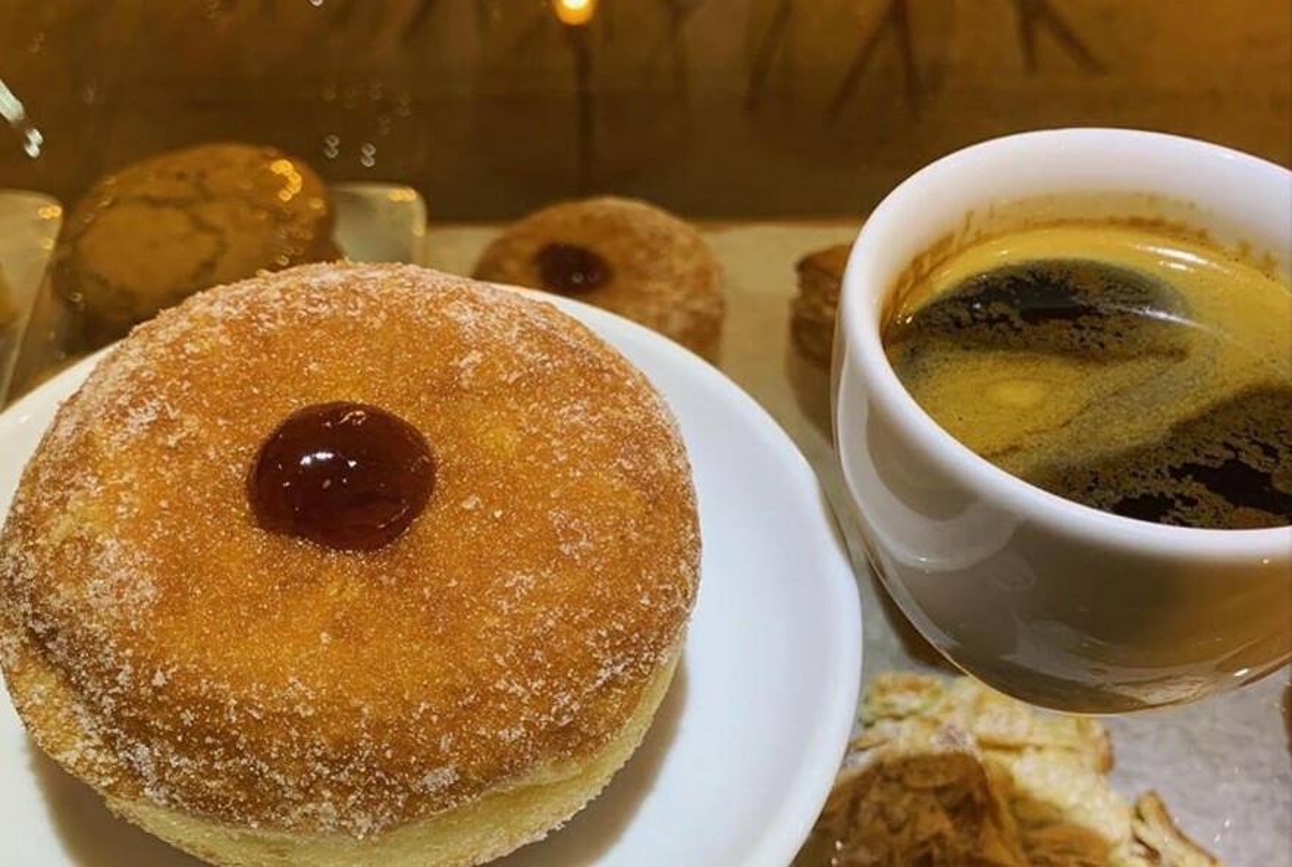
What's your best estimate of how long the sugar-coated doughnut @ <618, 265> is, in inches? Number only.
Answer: 3.3
